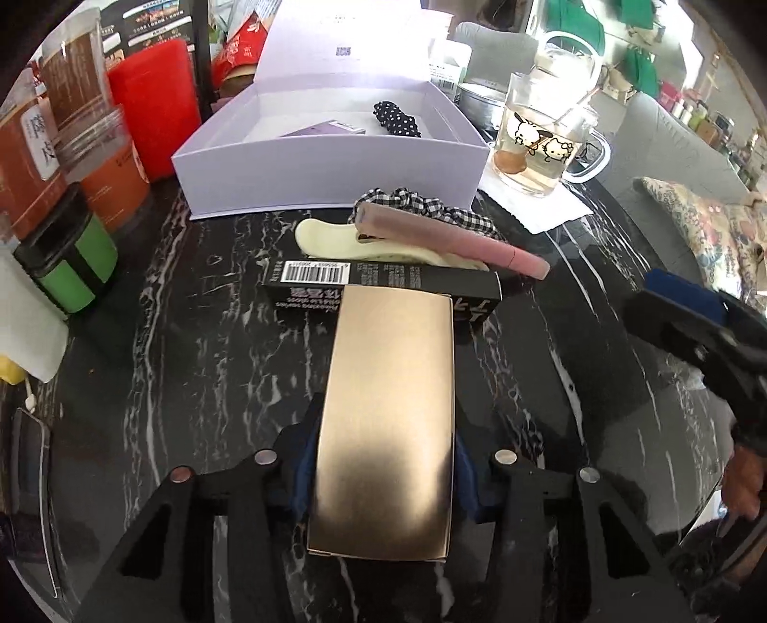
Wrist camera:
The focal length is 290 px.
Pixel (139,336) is 0.0 cm above the table.
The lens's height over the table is 13.2 cm.
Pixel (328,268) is 2.7 cm above the table.
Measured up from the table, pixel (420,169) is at 3.5 cm.
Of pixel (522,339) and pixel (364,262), pixel (522,339) is lower.
